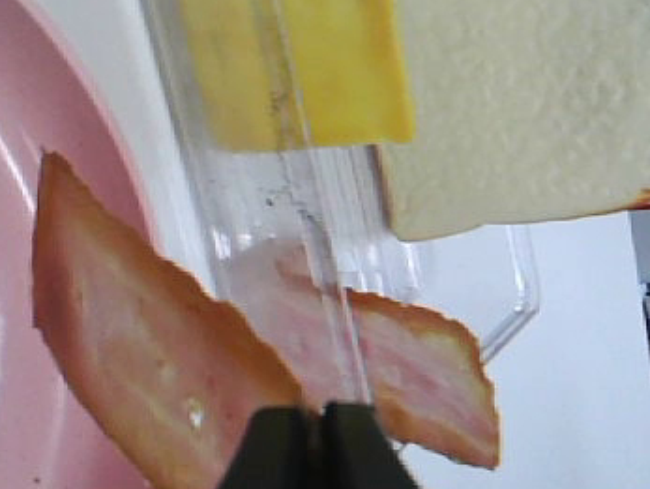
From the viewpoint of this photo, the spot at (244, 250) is 29.0 centimetres away.
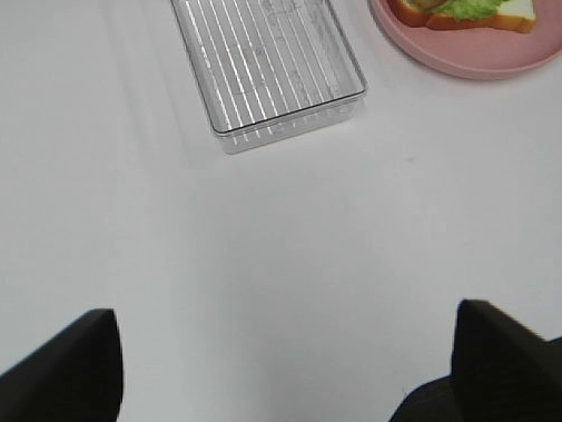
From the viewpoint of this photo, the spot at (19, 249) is 44.9 centimetres away.
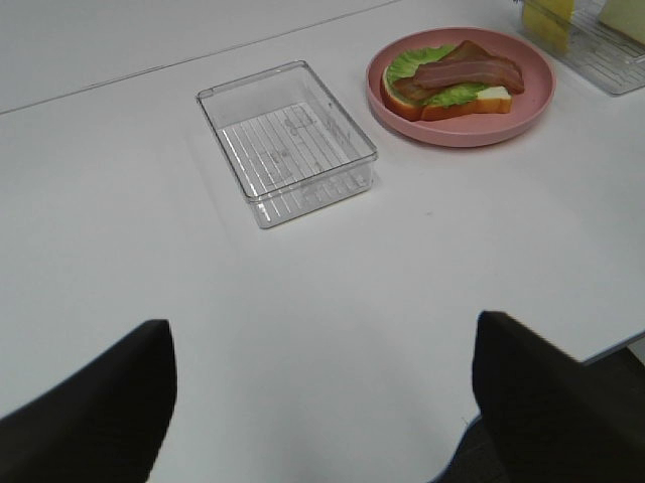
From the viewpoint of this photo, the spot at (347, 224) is 47.4 centimetres away.
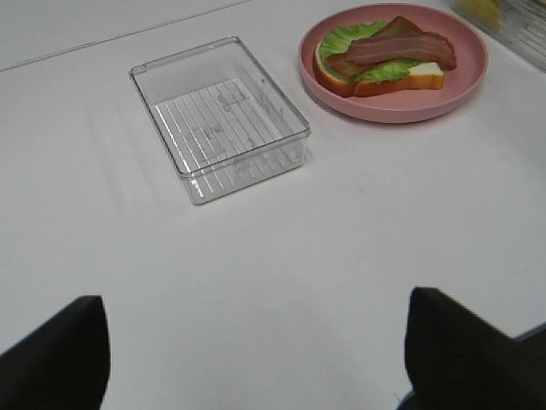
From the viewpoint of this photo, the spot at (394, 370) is 36.6 centimetres away.
